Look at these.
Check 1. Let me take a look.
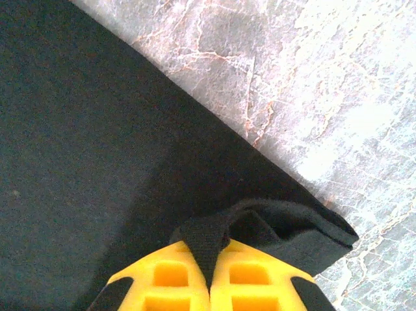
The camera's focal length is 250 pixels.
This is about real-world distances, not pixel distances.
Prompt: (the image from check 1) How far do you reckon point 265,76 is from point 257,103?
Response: 1.2 cm

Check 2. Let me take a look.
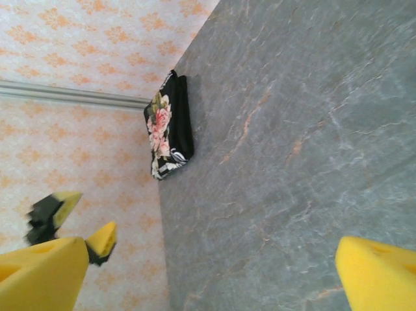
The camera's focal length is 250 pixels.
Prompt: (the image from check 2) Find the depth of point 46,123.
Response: 73.1 cm

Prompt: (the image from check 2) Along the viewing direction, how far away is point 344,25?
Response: 28.1 cm

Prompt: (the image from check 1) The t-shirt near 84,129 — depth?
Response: 12.5 cm

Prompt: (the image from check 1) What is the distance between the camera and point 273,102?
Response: 11.4 cm

